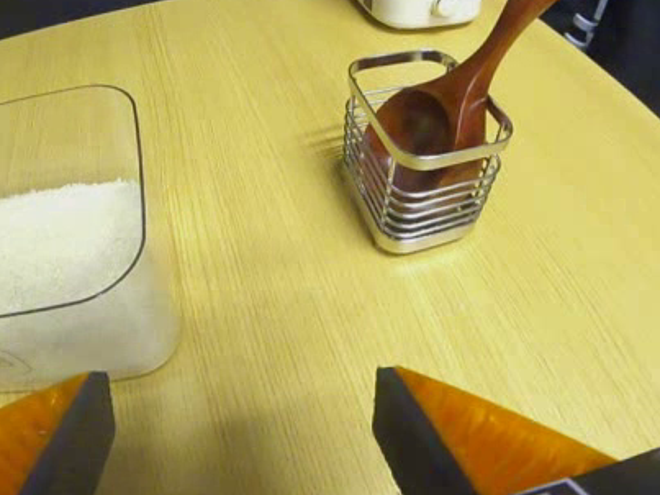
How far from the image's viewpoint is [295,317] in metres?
0.32

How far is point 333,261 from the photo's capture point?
1.136 ft

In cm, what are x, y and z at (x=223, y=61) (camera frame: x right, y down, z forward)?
(-10.2, -20.8, 48.2)

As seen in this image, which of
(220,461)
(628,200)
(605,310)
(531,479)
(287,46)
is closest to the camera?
(531,479)

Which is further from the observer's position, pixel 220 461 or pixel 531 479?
pixel 220 461

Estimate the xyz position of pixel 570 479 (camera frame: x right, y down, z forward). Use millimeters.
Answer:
(49, 53, 87)

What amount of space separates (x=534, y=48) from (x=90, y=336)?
51.1cm

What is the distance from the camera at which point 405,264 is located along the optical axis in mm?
344

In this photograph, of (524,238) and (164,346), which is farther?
(524,238)

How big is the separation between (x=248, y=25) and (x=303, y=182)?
0.26m

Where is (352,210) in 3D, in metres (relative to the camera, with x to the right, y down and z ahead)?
(0.017, -0.029, 0.373)

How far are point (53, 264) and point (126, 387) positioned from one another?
0.365 feet

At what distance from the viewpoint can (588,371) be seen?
0.967 ft

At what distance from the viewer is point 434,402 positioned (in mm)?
132

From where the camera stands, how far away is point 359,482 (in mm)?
258

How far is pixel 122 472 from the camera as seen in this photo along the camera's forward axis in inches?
9.91

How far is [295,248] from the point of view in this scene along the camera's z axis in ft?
1.15

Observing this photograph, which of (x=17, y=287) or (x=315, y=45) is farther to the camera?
(x=315, y=45)

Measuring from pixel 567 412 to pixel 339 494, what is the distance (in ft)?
0.46

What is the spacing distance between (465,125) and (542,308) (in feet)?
0.47

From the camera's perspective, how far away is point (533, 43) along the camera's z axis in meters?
0.50

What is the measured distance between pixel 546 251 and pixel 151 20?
1.640 feet

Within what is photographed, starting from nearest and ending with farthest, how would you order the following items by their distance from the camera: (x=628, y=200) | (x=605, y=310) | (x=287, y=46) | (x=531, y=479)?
(x=531, y=479) < (x=605, y=310) < (x=628, y=200) < (x=287, y=46)
